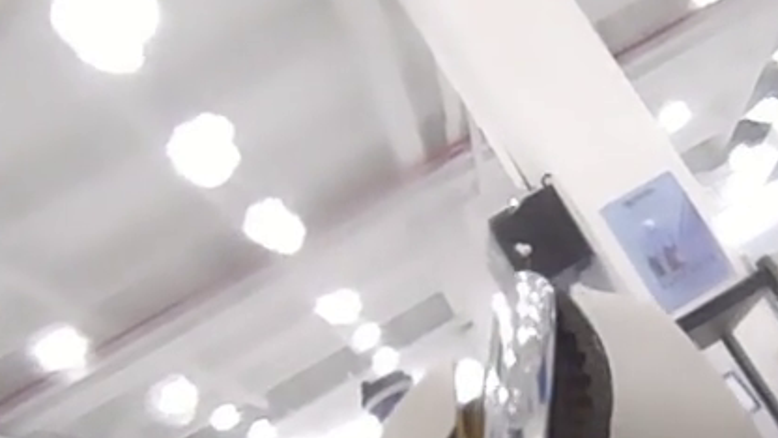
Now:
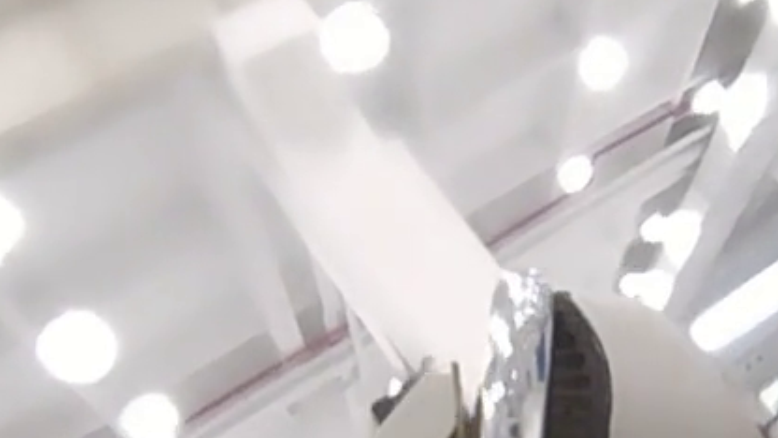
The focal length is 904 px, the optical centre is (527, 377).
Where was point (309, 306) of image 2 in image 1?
[431, 114]
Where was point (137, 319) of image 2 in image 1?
[261, 121]
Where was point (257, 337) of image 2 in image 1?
[378, 145]
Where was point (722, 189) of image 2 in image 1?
out of view
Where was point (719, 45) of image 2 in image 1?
out of view
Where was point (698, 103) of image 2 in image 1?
out of view
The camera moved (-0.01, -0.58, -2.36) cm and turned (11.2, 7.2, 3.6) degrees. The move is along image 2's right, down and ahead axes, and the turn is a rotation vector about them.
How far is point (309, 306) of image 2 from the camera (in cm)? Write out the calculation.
Same point in image 1: (431, 114)
Lens distortion: small
Corrected for the turn = (431, 114) rotated by (-11.2, -7.2, -3.6) degrees = (309, 304)
Shift in y = 304 − 306 = -2 px, too small to triangulate
Depth ≈ 494.7 cm
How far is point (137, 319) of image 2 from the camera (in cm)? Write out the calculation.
Same point in image 1: (261, 121)
Lens distortion: small
Corrected for the turn = (261, 121) rotated by (-11.2, -7.2, -3.6) degrees = (133, 318)
Shift in x = 133 − 137 = -4 px, too small to triangulate
Depth ≈ 417.6 cm
